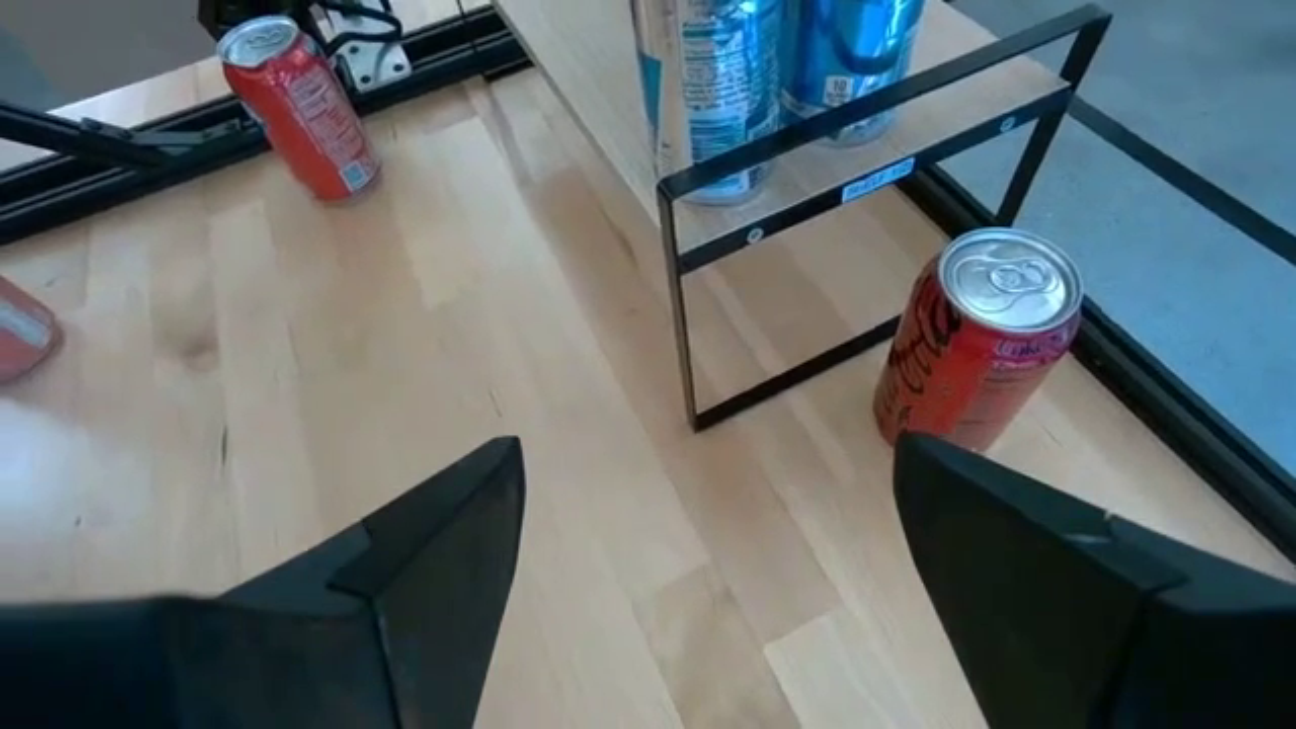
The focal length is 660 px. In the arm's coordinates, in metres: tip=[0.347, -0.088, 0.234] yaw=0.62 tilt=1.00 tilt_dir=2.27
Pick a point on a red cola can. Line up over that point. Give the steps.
Red cola can: at (983, 335)
Where the gripper would land: (731, 712)
Offset right in the picture ≈ 0.112 m
Offset up in the picture ≈ 0.116 m
Picture right, in the arm's axes = (cos(yaw), sin(yaw)) = (cos(0.62), sin(0.62)) = (0.814, 0.581)
Picture up, in the arm's axes = (-sin(yaw), cos(yaw)) = (-0.581, 0.814)
Move = offset right × picture right + offset up × picture up = 0.112 × (0.814, 0.581) + 0.116 × (-0.581, 0.814) = (0.024, 0.159) m
Target = tip + move = (0.347, -0.088) + (0.024, 0.159) = (0.371, 0.071) m
Length of the move = √(0.024² + 0.159²) = 0.161 m
Lined up before the move (within 0.02 m)? 0.161 ≥ 0.02, so no
